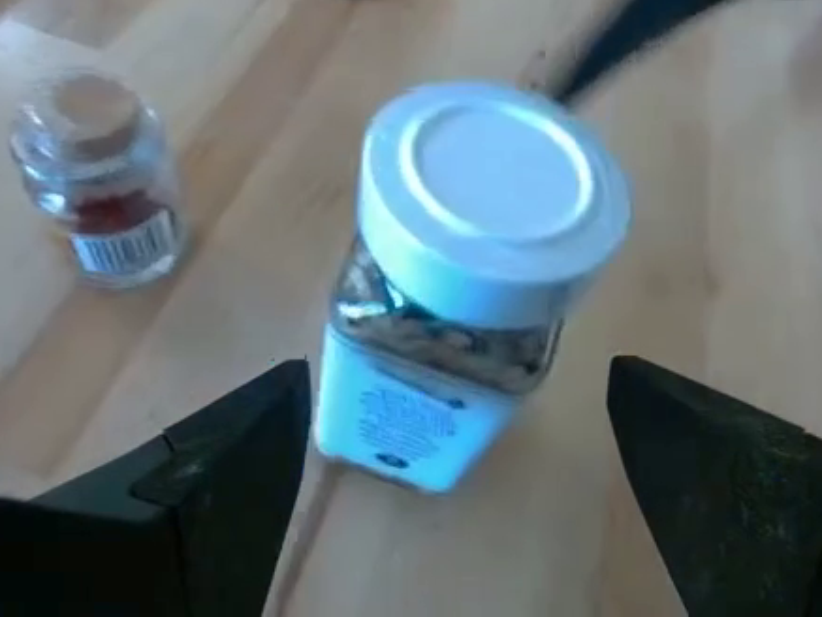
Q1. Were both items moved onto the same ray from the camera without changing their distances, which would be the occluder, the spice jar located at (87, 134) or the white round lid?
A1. the white round lid

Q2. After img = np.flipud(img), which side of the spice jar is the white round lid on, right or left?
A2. right

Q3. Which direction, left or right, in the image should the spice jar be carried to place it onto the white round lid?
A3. right

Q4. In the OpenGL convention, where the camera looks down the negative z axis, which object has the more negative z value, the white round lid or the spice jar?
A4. the spice jar

